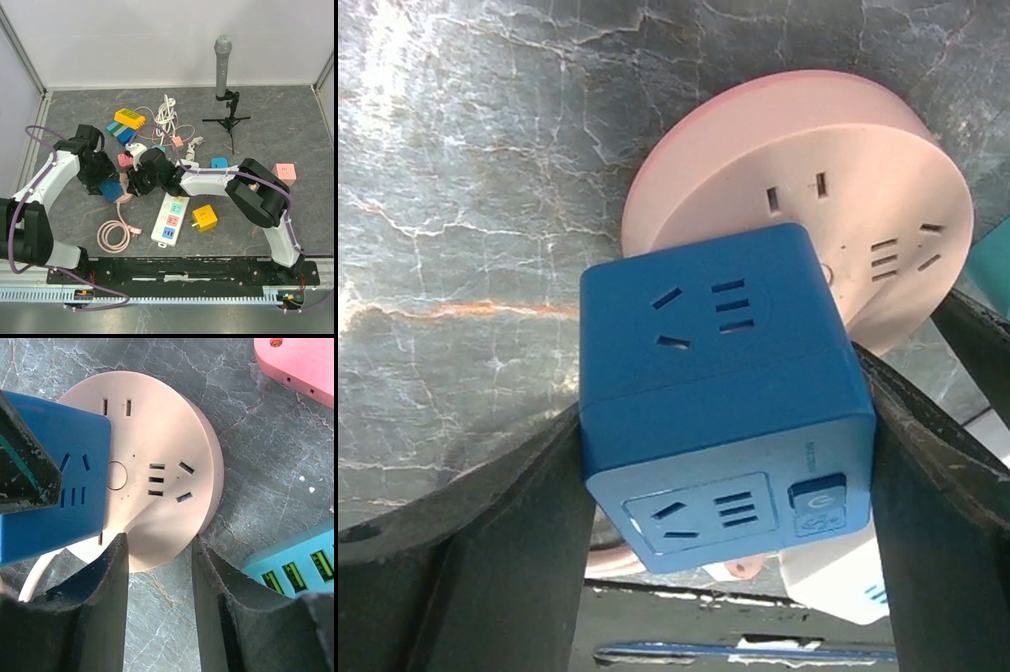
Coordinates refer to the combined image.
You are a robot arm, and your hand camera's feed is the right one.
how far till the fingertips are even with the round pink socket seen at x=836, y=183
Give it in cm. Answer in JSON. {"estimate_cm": 4}
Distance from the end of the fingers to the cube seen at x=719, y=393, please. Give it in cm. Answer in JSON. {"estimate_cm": 3}
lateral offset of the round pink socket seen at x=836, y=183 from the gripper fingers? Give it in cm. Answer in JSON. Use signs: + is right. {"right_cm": 3}
